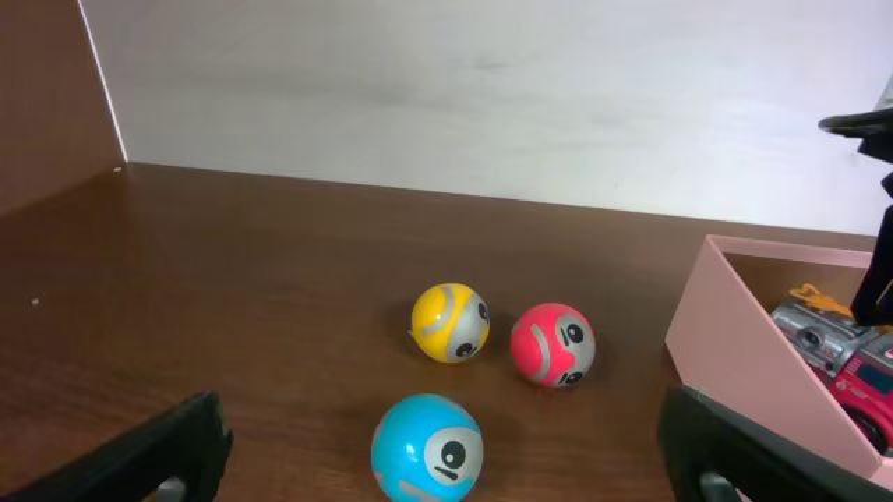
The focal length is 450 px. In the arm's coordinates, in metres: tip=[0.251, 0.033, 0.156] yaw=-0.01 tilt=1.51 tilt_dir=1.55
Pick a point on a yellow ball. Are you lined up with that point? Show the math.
Yellow ball: pixel (451, 314)
Where the gripper would land if lowered vertically: below the picture
Error right in the picture ≈ 0.010 m
Error up in the picture ≈ 0.190 m
Picture right, in the arm's axes = (cos(yaw), sin(yaw)) = (cos(-0.01), sin(-0.01)) = (1.000, -0.010)
Picture up, in the arm's axes = (-sin(yaw), cos(yaw)) = (0.010, 1.000)
Move = error right × picture right + error up × picture up = 0.010 × (1.000, -0.010) + 0.190 × (0.010, 1.000) = (0.012, 0.190) m
Target = tip + move = (0.251, 0.033) + (0.012, 0.190) = (0.263, 0.223) m
Length of the move = √(0.012² + 0.190²) = 0.190 m
Lined up (within 0.02 m)? 0.190 ≥ 0.02, so no
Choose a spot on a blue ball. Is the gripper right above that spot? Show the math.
Blue ball: pixel (426, 439)
Where the gripper would land if lowered vertically: below the picture
Error right in the picture ≈ -0.003 m
Error up in the picture ≈ 0.080 m
Picture right, in the arm's axes = (cos(yaw), sin(yaw)) = (cos(-0.01), sin(-0.01)) = (1.000, -0.010)
Picture up, in the arm's axes = (-sin(yaw), cos(yaw)) = (0.010, 1.000)
Move = error right × picture right + error up × picture up = -0.003 × (1.000, -0.010) + 0.080 × (0.010, 1.000) = (-0.002, 0.080) m
Target = tip + move = (0.251, 0.033) + (-0.002, 0.080) = (0.249, 0.113) m
Length of the move = √((-0.002)² + 0.080²) = 0.080 m
Lined up (within 0.02 m)? 0.080 ≥ 0.02, so no
